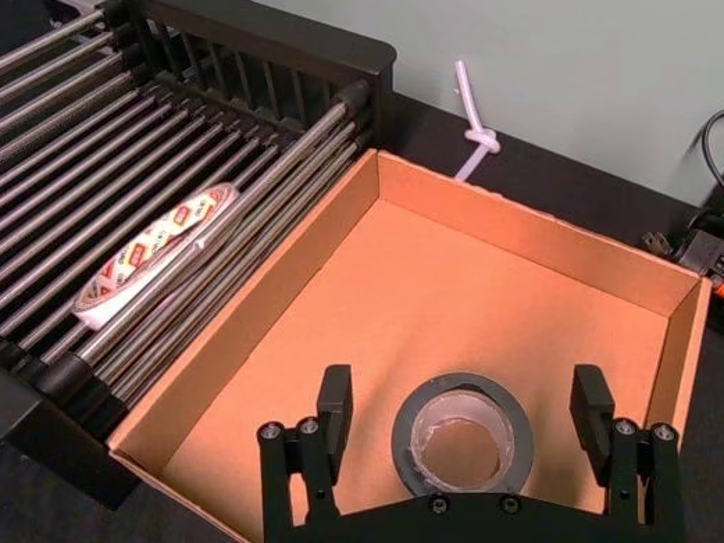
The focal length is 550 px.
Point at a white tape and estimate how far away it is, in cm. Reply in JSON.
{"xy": [136, 264], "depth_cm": 29.2}
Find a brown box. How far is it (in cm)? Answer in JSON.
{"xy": [417, 275], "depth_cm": 31.6}
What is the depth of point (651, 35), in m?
0.318
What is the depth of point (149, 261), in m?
0.295
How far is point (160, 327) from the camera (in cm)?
21.9
